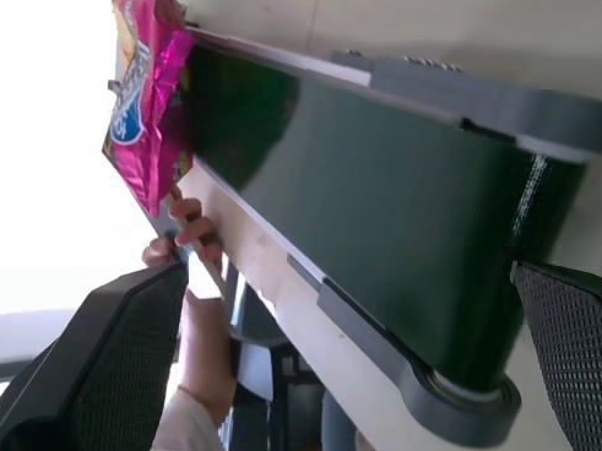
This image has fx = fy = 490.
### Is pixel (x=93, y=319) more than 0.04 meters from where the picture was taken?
Yes.

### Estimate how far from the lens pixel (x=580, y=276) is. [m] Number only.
0.082

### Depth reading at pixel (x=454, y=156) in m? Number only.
0.114

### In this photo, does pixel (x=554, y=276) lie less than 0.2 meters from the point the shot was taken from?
Yes.

